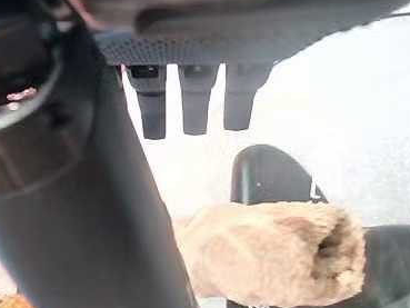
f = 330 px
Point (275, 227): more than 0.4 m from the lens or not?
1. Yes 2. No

2.

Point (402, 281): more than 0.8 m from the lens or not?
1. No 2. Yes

1.

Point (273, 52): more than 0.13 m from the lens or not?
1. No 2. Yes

1.

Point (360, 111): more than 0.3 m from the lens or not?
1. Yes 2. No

1.

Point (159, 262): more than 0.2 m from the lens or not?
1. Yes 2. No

2.

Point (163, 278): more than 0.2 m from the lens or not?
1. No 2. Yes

1.

